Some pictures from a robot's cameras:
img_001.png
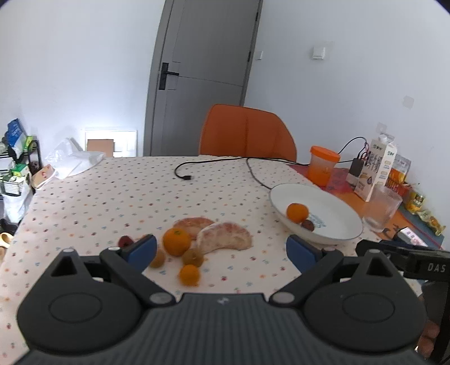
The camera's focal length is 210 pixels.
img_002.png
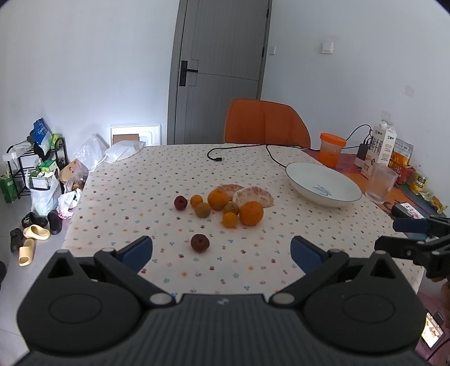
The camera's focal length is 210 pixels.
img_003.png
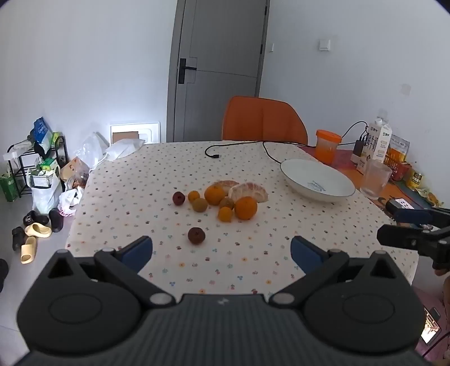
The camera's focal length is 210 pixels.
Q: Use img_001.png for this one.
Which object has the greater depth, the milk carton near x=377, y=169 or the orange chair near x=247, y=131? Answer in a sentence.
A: That's the orange chair.
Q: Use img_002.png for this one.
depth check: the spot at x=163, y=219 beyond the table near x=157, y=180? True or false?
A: false
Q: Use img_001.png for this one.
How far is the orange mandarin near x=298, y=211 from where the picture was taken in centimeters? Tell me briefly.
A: About 36.5 cm.
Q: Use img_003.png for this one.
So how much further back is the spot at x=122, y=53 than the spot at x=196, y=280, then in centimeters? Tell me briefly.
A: Just about 110.6 cm.
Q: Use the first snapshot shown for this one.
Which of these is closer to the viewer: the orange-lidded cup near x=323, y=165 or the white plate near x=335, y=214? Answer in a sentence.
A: The white plate is nearer the lens.
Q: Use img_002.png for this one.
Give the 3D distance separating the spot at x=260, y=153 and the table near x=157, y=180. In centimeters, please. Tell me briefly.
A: ~39.1 cm
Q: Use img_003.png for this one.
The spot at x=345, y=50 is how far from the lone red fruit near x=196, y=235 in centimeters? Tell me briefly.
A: Approximately 135.3 cm.
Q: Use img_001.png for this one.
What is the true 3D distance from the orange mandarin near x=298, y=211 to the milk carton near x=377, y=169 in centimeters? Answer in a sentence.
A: I get 39.9 cm.
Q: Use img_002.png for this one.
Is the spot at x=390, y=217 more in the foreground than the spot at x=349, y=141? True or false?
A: true
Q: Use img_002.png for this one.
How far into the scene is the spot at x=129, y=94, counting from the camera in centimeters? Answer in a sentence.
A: It's about 156.2 cm away.
